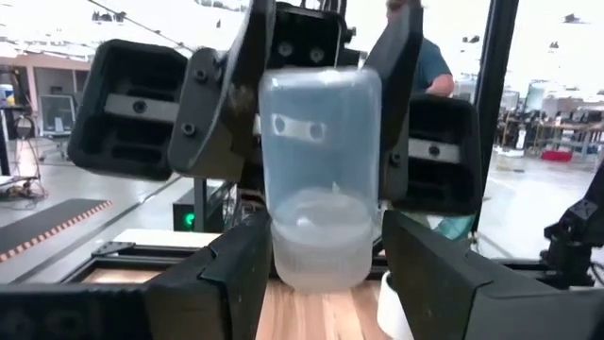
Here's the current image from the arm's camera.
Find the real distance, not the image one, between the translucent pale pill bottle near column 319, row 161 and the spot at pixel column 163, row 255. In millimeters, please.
702 millimetres

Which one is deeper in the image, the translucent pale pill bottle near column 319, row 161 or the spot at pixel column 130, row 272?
The spot at pixel column 130, row 272

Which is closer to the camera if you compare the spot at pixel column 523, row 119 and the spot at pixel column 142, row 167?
The spot at pixel column 142, row 167

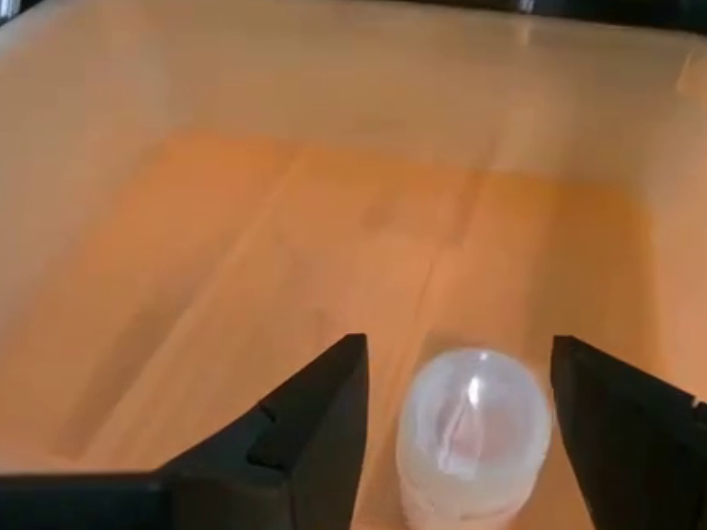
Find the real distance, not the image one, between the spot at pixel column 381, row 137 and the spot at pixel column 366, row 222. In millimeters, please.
54 millimetres

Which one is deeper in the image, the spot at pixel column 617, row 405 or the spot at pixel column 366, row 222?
The spot at pixel column 366, row 222

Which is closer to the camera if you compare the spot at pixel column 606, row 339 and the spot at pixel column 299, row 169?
The spot at pixel column 606, row 339

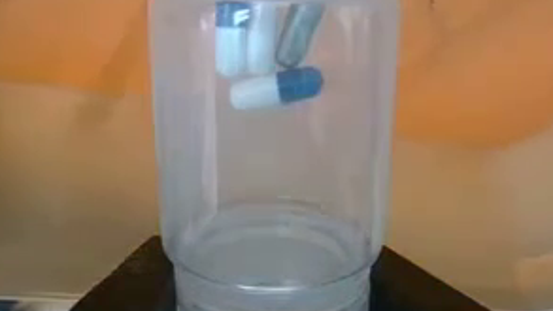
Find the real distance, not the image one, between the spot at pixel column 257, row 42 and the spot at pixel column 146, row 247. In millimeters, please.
42 millimetres

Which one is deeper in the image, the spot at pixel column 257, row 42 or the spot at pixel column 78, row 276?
The spot at pixel column 78, row 276

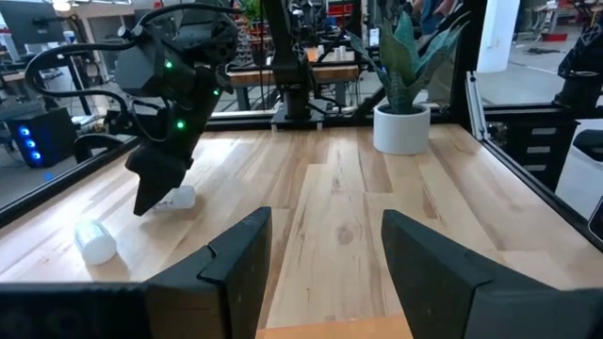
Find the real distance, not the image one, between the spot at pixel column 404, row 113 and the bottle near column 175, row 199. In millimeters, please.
421 millimetres

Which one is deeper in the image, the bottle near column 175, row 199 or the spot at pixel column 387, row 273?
The bottle near column 175, row 199

